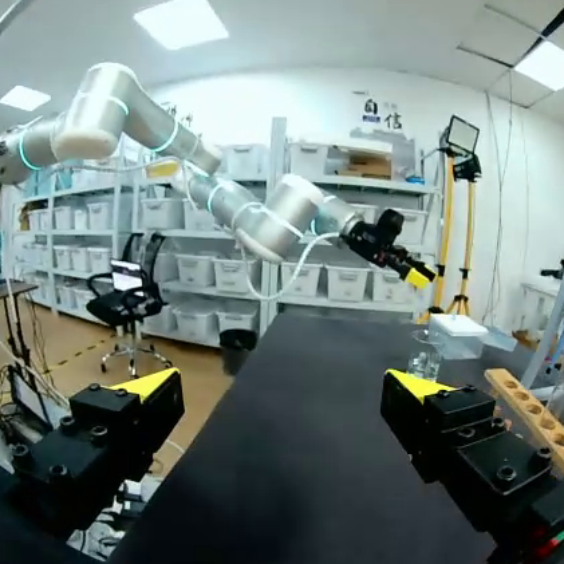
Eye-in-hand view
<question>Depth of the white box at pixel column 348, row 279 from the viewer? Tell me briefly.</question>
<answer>Estimated at 6.0 feet.</answer>
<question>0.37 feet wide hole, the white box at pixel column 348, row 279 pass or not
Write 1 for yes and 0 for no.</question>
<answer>0</answer>
